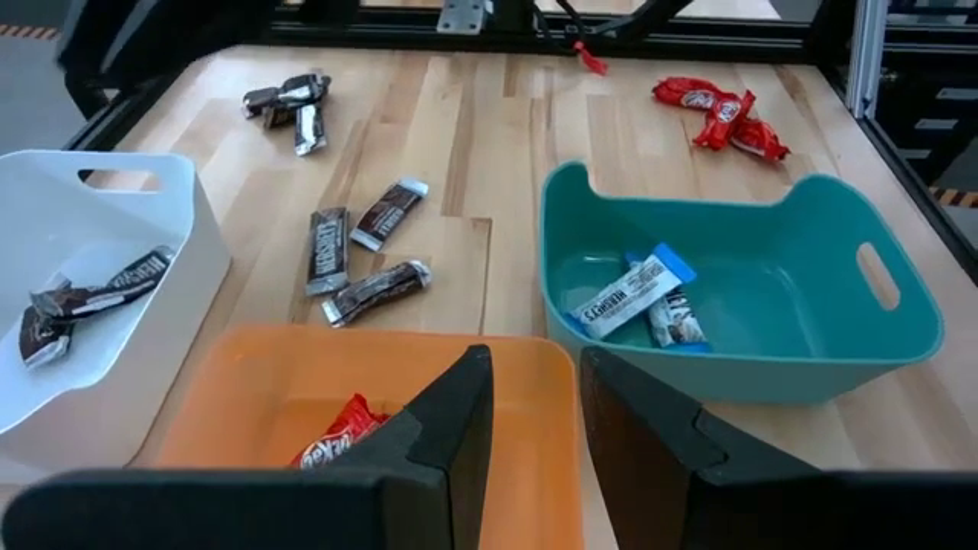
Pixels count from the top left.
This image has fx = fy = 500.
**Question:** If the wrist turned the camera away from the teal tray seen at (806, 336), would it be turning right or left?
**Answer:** left

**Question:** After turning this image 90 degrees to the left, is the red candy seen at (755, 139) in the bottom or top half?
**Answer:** top

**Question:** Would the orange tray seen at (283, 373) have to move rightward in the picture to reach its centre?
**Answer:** yes

